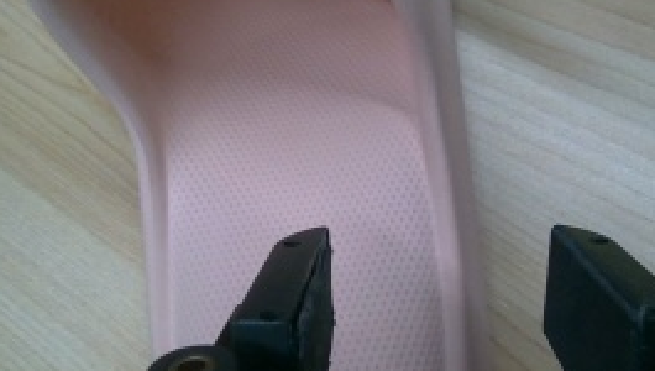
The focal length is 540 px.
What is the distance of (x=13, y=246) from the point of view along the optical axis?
0.627ft

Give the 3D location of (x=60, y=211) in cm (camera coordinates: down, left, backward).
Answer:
(0.9, 8.8, -19.1)

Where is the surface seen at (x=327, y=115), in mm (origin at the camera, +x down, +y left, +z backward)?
(-19, -1, -150)

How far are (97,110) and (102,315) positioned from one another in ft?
0.233

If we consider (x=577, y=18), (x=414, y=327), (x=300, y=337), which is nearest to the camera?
(x=300, y=337)

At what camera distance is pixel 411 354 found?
4.81 inches

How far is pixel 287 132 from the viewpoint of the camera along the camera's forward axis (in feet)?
0.494

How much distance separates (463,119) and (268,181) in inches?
2.39

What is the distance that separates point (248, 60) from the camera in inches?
6.53

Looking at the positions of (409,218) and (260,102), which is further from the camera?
(260,102)

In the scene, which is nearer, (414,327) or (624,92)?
(414,327)

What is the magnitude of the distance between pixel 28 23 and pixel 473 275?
188 millimetres

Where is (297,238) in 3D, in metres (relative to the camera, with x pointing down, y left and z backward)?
(0.009, 0.005, -0.096)

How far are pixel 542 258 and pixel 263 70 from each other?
0.098m

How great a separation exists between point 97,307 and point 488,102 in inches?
5.50

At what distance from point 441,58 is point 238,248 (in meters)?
0.073

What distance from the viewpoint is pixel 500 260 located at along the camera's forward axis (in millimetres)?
153

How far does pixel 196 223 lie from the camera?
14.5cm

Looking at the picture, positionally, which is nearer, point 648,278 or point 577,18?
point 648,278

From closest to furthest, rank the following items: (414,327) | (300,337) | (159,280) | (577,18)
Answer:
1. (300,337)
2. (414,327)
3. (159,280)
4. (577,18)

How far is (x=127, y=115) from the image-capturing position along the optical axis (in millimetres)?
146

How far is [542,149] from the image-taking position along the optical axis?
160 mm

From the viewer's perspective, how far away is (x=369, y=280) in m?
0.129
